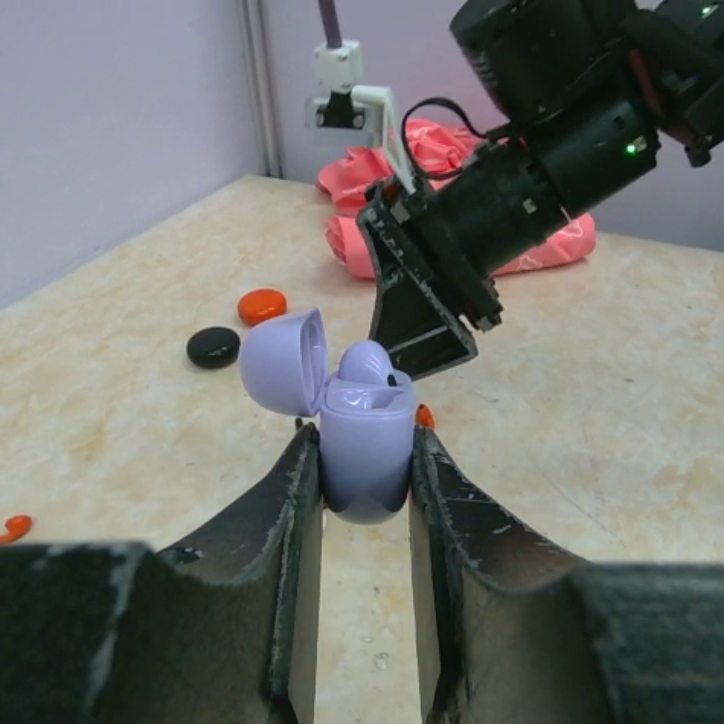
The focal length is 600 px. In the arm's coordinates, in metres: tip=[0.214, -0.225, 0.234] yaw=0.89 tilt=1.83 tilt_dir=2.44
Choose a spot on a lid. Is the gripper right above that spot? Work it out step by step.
Lid: pixel (285, 351)
Where the gripper would land: (369, 443)
Offset right in the image: about -0.013 m
Offset up in the image: about -0.011 m, after correcting for the viewing angle (in raw pixels, the point is above the landing spot)
Image right, in the arm's axes = (cos(yaw), sin(yaw)) = (cos(0.89), sin(0.89)) = (0.629, 0.777)
Image up, in the arm's axes = (-sin(yaw), cos(yaw)) = (-0.777, 0.629)
Move = offset right * image right + offset up * image up = -0.013 * (0.629, 0.777) + (-0.011) * (-0.777, 0.629) = (0.000, -0.017) m
Target = tip + move = (0.214, -0.225) + (0.000, -0.017) = (0.214, -0.242) m
Distance to move = sqrt(0.000^2 + (-0.017)^2) = 0.017 m
Lined up (within 0.02 m)? 0.017 < 0.02, so yes
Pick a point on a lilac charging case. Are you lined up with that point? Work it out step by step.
Lilac charging case: pixel (366, 415)
Where the gripper would land: (369, 443)
Offset right in the image: about 0.002 m
Offset up in the image: about -0.019 m, after correcting for the viewing angle (in raw pixels, the point is above the landing spot)
Image right, in the arm's axes = (cos(yaw), sin(yaw)) = (cos(0.89), sin(0.89)) = (0.629, 0.777)
Image up, in the arm's axes = (-sin(yaw), cos(yaw)) = (-0.777, 0.629)
Move = offset right * image right + offset up * image up = 0.002 * (0.629, 0.777) + (-0.019) * (-0.777, 0.629) = (0.016, -0.010) m
Target = tip + move = (0.214, -0.225) + (0.016, -0.010) = (0.230, -0.235) m
Distance to move = sqrt(0.016^2 + (-0.010)^2) = 0.019 m
Lined up (within 0.02 m)? 0.019 < 0.02, so yes
